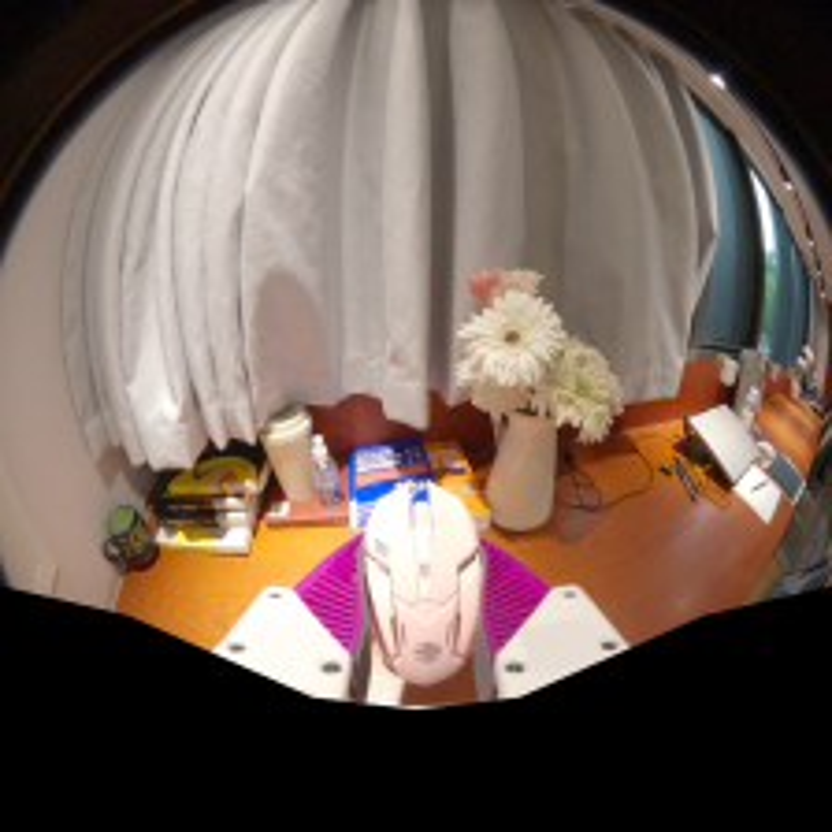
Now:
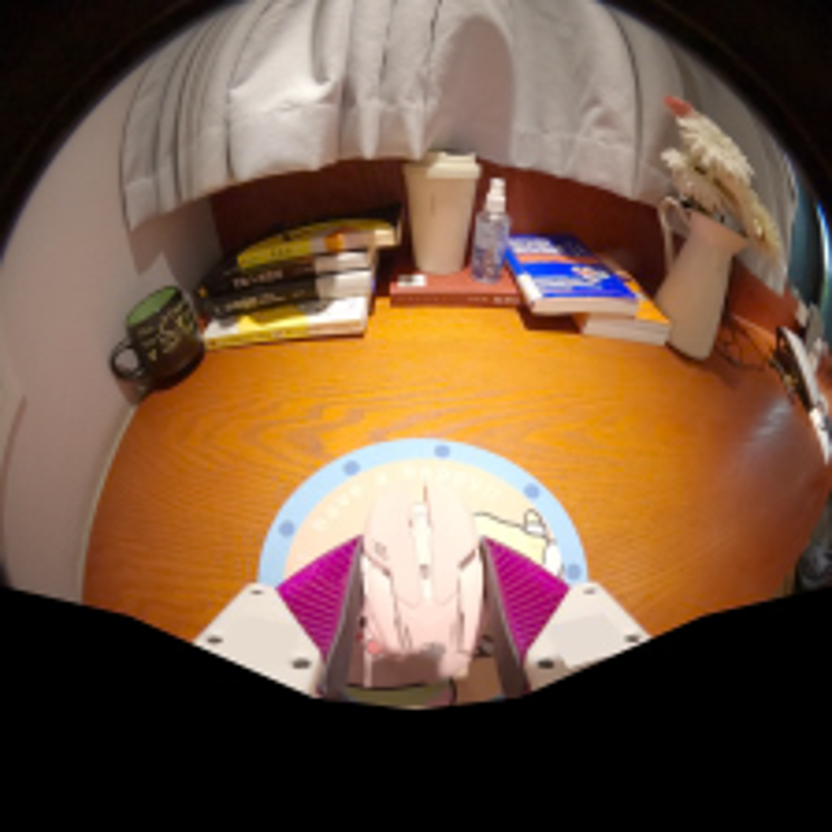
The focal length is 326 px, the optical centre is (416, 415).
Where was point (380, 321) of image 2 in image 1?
[261, 541]
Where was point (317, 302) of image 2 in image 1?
[219, 529]
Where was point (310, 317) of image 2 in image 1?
[215, 541]
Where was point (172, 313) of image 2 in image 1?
[135, 532]
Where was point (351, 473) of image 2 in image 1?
hidden
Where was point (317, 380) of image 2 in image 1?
[222, 585]
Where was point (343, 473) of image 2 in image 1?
hidden
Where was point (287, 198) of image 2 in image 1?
hidden
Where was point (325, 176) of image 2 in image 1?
hidden
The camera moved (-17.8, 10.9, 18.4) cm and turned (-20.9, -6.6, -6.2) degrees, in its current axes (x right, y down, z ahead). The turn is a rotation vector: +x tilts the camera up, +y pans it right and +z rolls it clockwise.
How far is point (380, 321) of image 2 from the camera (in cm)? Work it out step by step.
Match in image 1: (261, 541)
Lens distortion: too large to triangulate
Depth by eye ≈ 36.5 cm
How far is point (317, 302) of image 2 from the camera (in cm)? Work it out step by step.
Match in image 1: (219, 529)
Lens distortion: too large to triangulate
Depth by eye ≈ 34.8 cm
